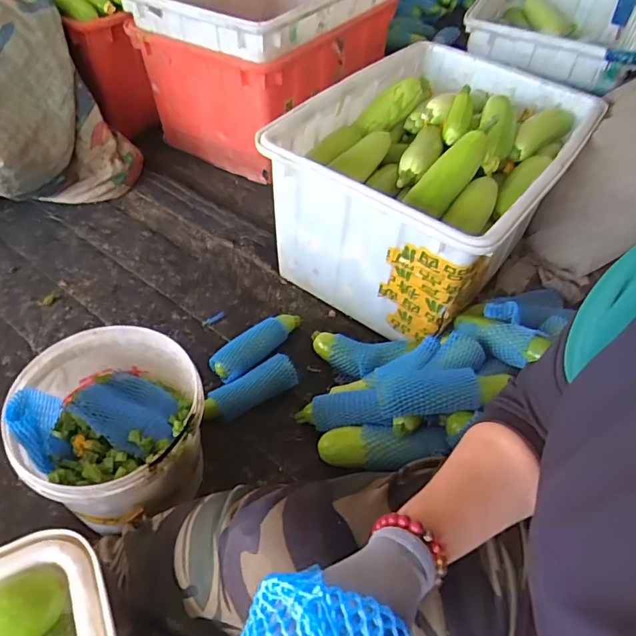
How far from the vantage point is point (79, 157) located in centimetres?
134.2

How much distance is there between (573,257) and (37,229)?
49.00 inches

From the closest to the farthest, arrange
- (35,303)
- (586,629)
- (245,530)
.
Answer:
1. (586,629)
2. (245,530)
3. (35,303)

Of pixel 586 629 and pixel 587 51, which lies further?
pixel 587 51

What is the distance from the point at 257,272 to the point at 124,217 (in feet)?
1.32

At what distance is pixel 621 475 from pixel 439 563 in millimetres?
156

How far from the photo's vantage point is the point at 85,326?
107.4 centimetres

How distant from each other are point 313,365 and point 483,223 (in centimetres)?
43.2

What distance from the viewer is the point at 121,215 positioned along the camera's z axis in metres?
1.34

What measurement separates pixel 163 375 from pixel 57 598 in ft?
1.38

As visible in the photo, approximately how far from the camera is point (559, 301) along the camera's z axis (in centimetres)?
102.2

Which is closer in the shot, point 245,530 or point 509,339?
point 245,530

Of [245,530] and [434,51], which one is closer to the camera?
[245,530]

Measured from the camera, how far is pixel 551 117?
111.6 centimetres

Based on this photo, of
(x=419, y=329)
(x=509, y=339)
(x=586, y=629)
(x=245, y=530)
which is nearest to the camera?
(x=586, y=629)

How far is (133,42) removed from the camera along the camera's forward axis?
1.32 meters

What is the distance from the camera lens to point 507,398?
48.2cm

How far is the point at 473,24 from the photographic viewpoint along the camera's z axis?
136.5cm

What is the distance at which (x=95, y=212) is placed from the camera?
1.34m

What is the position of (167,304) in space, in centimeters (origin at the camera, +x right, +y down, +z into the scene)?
(-33.5, -3.0, 113.7)

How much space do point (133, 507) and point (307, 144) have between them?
73.6 cm

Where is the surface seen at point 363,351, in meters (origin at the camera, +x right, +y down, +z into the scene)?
(0.088, 0.065, 1.004)

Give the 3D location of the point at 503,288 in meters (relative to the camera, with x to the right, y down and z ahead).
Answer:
(0.408, -0.065, 1.122)
